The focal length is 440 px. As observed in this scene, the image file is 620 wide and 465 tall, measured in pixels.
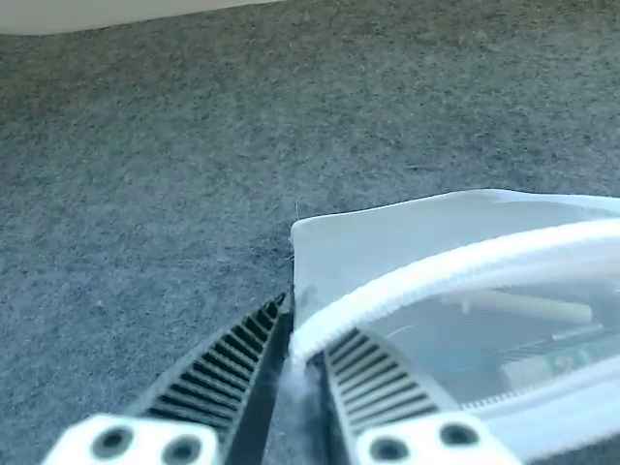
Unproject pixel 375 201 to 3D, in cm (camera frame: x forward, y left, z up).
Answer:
(28.2, -4.2, 2.0)

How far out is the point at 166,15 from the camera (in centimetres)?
42.2

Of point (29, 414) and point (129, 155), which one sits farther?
point (129, 155)

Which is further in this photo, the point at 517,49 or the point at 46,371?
the point at 517,49

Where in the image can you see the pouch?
(426,243)

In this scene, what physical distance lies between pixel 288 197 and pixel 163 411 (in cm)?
21.3

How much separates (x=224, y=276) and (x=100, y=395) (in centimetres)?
9.0

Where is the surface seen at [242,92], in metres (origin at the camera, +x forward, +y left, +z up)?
(0.348, 0.054, 0.112)

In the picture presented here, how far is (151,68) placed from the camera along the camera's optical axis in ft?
1.24

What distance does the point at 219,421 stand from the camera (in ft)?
0.28

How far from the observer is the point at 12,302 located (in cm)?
26.9

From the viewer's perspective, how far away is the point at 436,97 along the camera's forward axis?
1.062ft

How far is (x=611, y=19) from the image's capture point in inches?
13.90

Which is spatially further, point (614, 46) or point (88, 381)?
point (614, 46)

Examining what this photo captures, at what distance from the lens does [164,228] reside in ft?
0.94

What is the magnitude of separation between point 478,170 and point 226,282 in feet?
0.58

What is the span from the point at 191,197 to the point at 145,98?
0.12m

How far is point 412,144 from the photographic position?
0.30 metres
